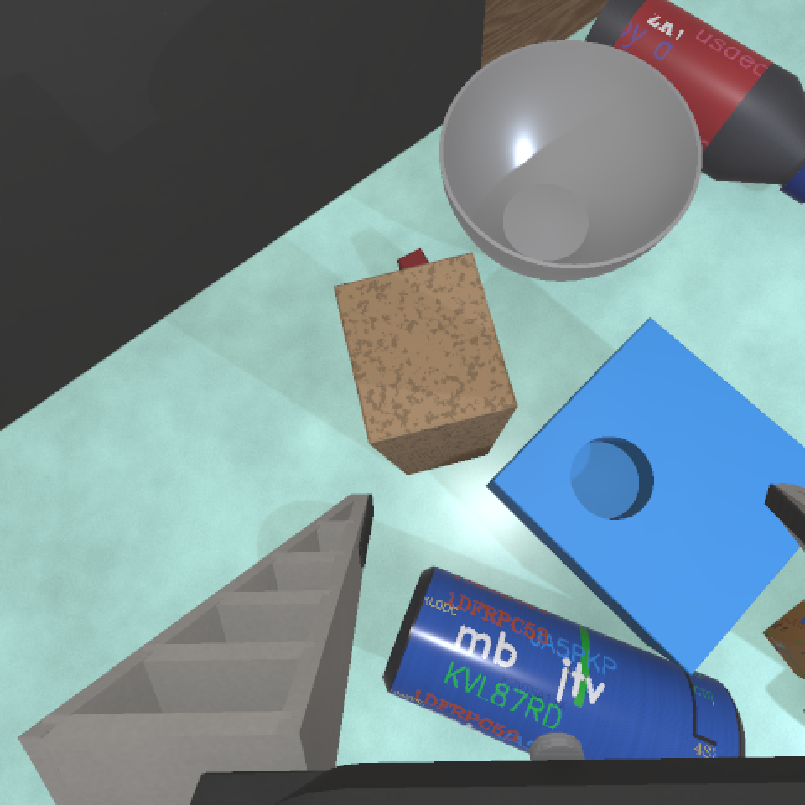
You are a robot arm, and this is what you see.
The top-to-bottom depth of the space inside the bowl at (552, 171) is 59 mm.
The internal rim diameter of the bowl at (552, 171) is 111 mm.
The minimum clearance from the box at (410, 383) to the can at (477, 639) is 43 mm.
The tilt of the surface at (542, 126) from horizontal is 55 degrees.
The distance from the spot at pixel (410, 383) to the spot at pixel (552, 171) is 203 mm.
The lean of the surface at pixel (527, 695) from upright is 88 degrees.
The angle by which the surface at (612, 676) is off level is 37 degrees.
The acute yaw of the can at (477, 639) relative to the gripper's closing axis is 22 degrees.
